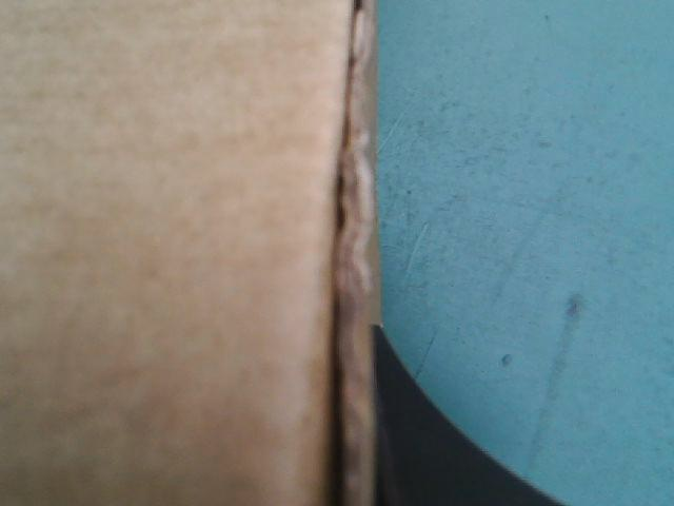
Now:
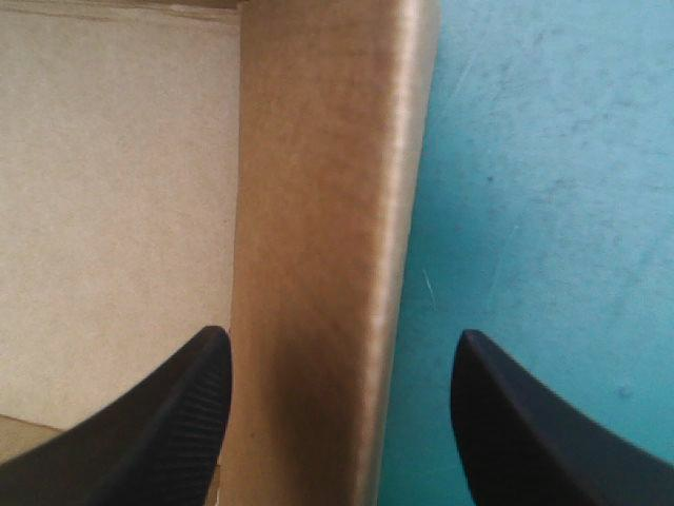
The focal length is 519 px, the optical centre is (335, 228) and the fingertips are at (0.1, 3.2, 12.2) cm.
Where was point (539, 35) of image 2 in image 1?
[444, 105]
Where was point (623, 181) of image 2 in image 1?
[499, 199]
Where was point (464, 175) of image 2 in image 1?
[392, 188]
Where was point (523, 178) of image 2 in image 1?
[431, 193]
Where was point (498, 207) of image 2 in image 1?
[414, 211]
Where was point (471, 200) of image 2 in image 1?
[395, 206]
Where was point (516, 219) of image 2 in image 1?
[426, 221]
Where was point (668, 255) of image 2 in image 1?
[532, 252]
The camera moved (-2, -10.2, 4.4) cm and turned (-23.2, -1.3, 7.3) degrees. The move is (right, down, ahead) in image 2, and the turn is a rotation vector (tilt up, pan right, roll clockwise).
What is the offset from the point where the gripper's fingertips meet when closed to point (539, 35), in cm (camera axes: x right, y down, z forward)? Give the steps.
In image 1: (444, 105)
Lens distortion: small
With the camera's turn undone = (444, 105) rotated by (23.2, 1.3, -7.3) degrees = (446, -176)
Parallax in y = -176 - 35 = -211 px
Pixels from centre = -176 - 228 = -404 px
Depth = (focal length * move down - pixels from centre * move ahead) / parallax = (519 * (-10.2) - (-404) * 4.4) / (-211) = (-5293.8 - (-1777.6)) / (-211) = -3516.2 / (-211) = 16.7 cm
Right of the camera = (x - centre x) * depth / focal length = (539 - 335) * 16.7 / 519 = 6.6 cm
Down from the camera = (y - centre y) * depth / focal length = (35 - 228) * 16.7 / 519 = -6.2 cm
Offset = (right, down, depth) - fingertips = (6.6, -6.2, 16.7) - (0.1, 3.2, 12.2) = (6.5, -9.4, 4.5) cm
Would closing now pinch that exact spot? no
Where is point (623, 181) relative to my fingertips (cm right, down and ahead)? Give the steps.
In image 1: (499, 199)
Lens distortion: small
With the camera's turn undone = (499, 199) rotated by (23.2, 1.3, -7.3) degrees = (513, -56)
Parallax in y = -56 - 181 = -237 px
Pixels from centre = -56 - 228 = -284 px
Depth = (focal length * move down - pixels from centre * move ahead) / parallax = (519 * (-10.2) - (-284) * 4.4) / (-237) = (-5293.8 - (-1249.6)) / (-237) = -4044.2 / (-237) = 17.1 cm
Right of the camera = (x - centre x) * depth / focal length = (623 - 335) * 17.1 / 519 = 9.5 cm
Down from the camera = (y - centre y) * depth / focal length = (181 - 228) * 17.1 / 519 = -1.5 cm
Offset = (right, down, depth) - fingertips = (9.5, -1.5, 17.1) - (0.1, 3.2, 12.2) = (9.4, -4.7, 4.9) cm
Would closing now pinch that exact spot? no
